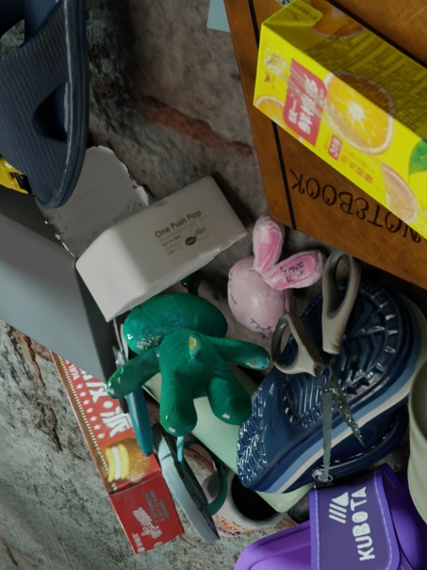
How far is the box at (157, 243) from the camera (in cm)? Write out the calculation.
Edges: (77, 271), (218, 186)
Physical span across the line of sight ≈ 12.7 cm
Span in pixels = √((218 − 77)² + (271 − 186)²) = 165 px
Focal length ≈ 860 px
Depth = focal length × physical span / span in pixels = 860 × 12.7 / 165 = 66.2 cm
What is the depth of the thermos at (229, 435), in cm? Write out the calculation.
Edges: (157, 374), (294, 505)
Physical span across the line of sight ≈ 17.5 cm
Span in pixels = √((294 − 157)² + (505 − 374)²) = 190 px
Depth = focal length × physical span / span in pixels = 860 × 17.5 / 190 = 79.2 cm
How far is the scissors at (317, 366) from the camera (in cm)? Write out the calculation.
Edges: (327, 259), (331, 480)
Physical span across the line of sight ≈ 14.5 cm
Span in pixels = √((331 − 327)² + (480 − 259)²) = 221 px
Depth = focal length × physical span / span in pixels = 860 × 14.5 / 221 = 56.4 cm
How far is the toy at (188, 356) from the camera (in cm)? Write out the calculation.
Edges: (122, 325), (251, 411)
Physical span across the line of sight ≈ 12.2 cm
Span in pixels = √((251 − 122)² + (411 − 325)²) = 155 px
Depth = focal length × physical span / span in pixels = 860 × 12.2 / 155 = 67.7 cm
